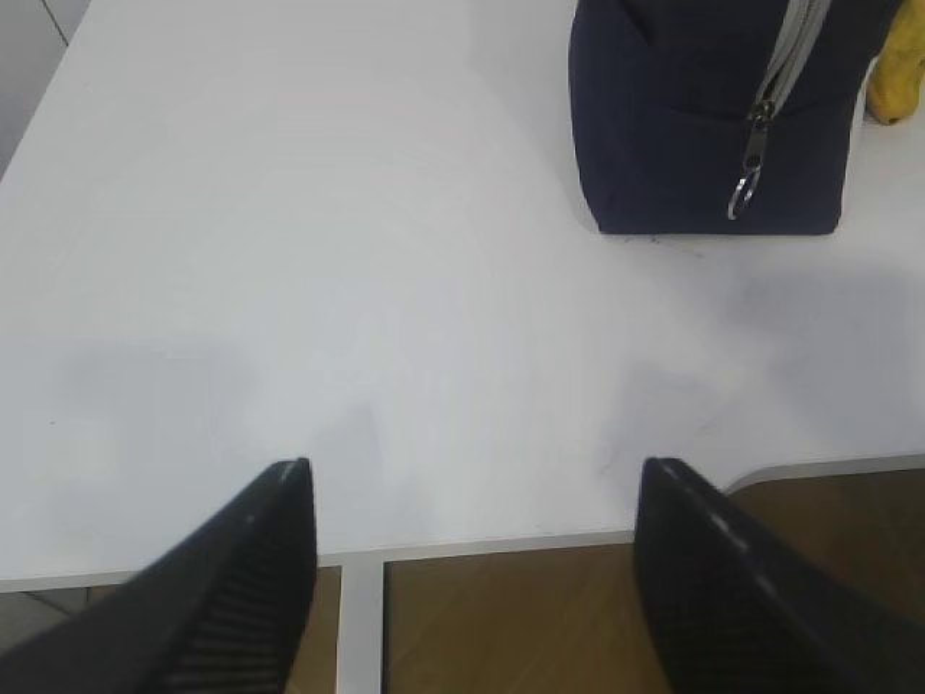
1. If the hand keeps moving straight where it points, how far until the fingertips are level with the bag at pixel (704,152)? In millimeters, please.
211mm
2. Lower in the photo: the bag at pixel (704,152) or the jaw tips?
the jaw tips
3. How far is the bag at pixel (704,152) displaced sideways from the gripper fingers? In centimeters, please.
right by 10.0cm
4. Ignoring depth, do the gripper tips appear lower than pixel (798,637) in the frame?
no
